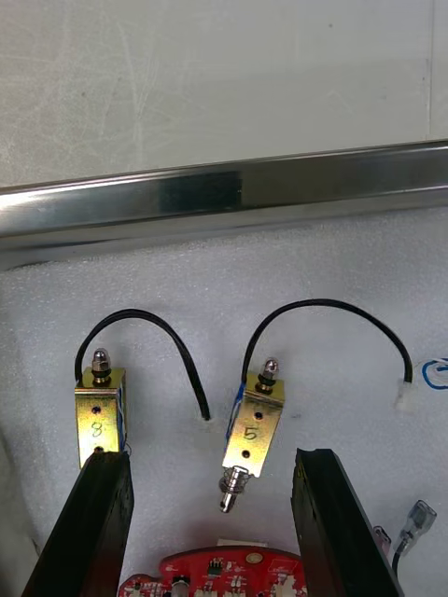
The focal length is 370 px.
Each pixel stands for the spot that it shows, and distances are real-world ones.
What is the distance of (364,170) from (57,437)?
0.135 metres

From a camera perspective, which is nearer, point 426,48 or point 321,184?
point 321,184

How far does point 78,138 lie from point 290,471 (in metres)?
0.141

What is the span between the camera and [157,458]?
0.452 ft

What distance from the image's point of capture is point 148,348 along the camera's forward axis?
12.8cm

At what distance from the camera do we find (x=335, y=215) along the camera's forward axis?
115 millimetres

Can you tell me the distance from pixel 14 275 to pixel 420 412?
15.4 cm

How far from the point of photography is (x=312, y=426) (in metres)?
0.138

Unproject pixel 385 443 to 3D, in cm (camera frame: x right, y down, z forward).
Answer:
(6.6, 6.0, 14.0)

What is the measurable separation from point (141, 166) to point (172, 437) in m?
0.097

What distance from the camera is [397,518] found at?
148mm

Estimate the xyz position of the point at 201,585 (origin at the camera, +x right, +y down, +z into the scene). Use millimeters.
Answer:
(-5, 110, 135)

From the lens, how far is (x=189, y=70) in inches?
4.39

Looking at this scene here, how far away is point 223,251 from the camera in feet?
0.401

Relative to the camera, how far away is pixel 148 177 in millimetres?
89

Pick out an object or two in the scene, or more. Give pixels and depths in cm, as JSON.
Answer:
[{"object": "metal tray", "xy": [225, 191], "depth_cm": 9.0}, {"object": "limp black leads", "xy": [136, 313], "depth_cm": 12.5}]

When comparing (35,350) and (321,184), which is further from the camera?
(35,350)
